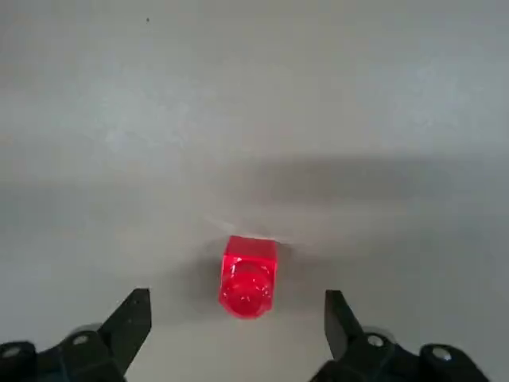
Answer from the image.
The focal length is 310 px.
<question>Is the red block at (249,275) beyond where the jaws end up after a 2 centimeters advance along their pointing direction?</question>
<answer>No.</answer>
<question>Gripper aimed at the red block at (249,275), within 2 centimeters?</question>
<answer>Yes.</answer>
